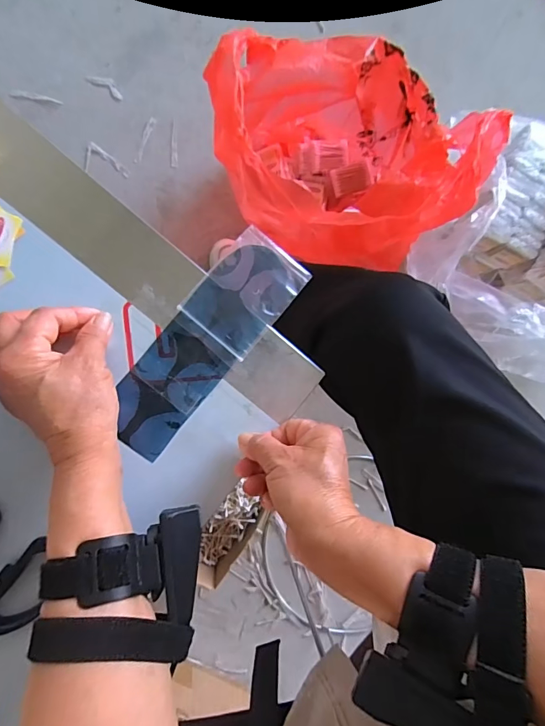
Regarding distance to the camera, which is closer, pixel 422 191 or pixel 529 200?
pixel 422 191

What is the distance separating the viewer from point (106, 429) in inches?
10.93

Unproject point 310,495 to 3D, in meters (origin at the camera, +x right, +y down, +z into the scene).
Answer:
(0.024, 0.084, 0.265)

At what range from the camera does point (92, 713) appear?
0.209 metres

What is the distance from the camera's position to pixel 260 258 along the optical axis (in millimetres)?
347

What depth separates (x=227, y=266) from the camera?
342 millimetres

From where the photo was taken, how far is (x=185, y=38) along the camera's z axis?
0.763 metres

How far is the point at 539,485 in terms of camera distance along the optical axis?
0.298 meters

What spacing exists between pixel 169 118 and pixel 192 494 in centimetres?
70.9

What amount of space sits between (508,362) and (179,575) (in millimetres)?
762

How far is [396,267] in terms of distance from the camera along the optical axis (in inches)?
29.36

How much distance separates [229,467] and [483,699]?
0.705ft

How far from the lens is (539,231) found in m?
0.702

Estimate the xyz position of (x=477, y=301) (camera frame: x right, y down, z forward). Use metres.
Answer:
(0.317, -0.095, 0.651)

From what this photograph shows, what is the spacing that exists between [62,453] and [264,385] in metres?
0.156

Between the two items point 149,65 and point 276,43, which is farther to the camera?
point 149,65

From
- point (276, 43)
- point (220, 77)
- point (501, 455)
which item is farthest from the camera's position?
point (276, 43)

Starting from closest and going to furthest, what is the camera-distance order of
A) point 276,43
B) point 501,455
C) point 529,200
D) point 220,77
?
point 501,455 < point 220,77 < point 276,43 < point 529,200

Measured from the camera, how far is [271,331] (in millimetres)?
347

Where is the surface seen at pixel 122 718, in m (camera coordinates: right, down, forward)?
(-0.077, 0.182, 0.215)

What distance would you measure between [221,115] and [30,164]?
276 millimetres

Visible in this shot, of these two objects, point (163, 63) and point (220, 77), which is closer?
point (220, 77)

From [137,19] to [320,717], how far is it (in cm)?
103.2
